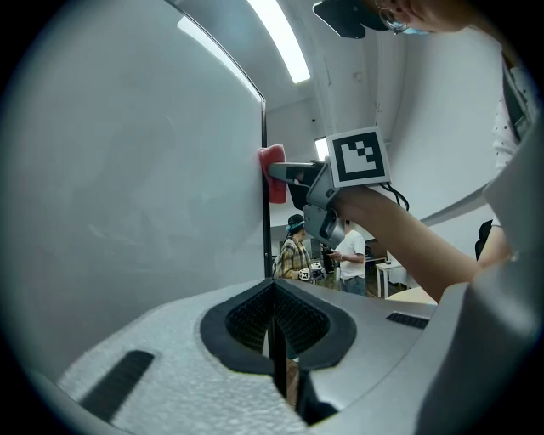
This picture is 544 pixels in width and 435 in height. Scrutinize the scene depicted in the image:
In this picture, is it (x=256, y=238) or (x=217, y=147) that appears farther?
(x=256, y=238)

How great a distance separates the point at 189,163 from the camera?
0.116 metres

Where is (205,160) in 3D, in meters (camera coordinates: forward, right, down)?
(0.135, -0.079, -0.066)

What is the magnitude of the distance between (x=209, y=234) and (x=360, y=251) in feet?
4.995

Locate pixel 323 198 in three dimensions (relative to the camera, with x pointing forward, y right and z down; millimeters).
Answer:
(158, 66, -22)

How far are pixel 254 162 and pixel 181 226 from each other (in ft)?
0.575

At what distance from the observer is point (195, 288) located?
0.099 m

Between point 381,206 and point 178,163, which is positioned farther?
point 381,206

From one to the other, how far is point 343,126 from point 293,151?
4.059 feet

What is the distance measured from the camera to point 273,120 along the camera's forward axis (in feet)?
6.654

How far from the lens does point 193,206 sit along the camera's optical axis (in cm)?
11.6

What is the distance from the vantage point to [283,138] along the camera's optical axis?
2.471 meters

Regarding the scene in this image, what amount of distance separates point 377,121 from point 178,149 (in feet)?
8.584

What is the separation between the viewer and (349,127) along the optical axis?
198.5cm

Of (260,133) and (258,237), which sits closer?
(258,237)

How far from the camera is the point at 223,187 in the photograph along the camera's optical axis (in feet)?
0.511

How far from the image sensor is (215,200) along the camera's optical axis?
5.57 inches

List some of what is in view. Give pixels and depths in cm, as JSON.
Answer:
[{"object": "cloth", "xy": [276, 190], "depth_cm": 24.7}]
